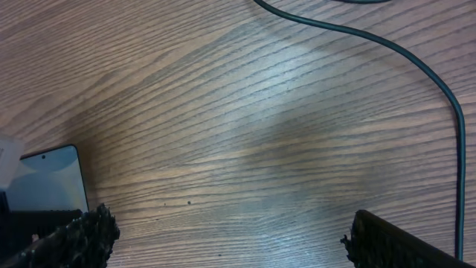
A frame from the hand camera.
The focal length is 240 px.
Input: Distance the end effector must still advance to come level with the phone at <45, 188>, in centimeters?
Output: 13.3
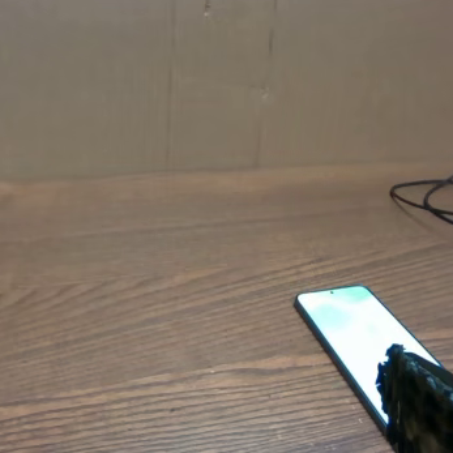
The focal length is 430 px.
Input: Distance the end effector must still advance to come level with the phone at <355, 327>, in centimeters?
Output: 20.6
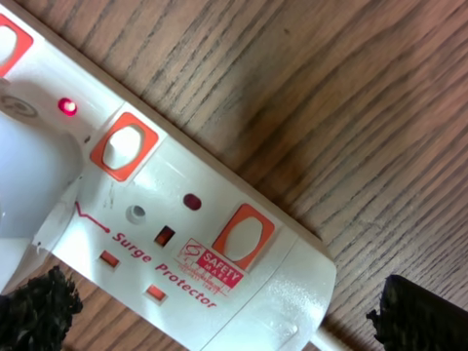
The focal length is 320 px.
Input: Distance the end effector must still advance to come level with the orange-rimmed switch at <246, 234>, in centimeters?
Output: 2.6
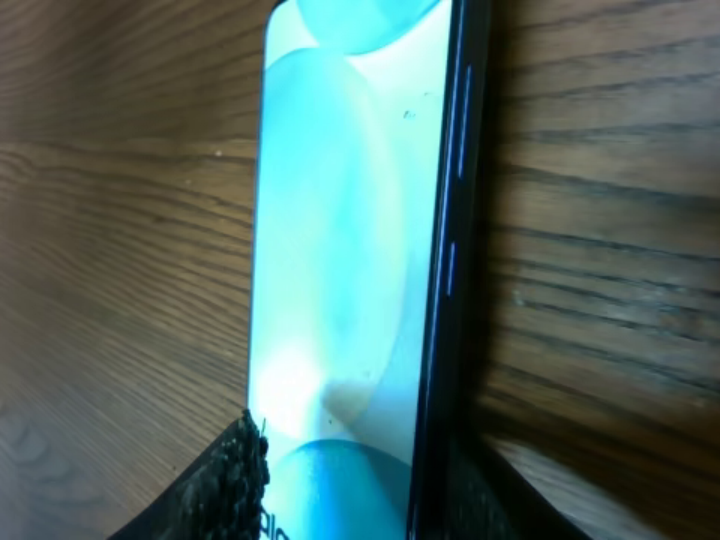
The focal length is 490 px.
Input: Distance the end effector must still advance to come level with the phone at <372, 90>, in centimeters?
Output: 3.0
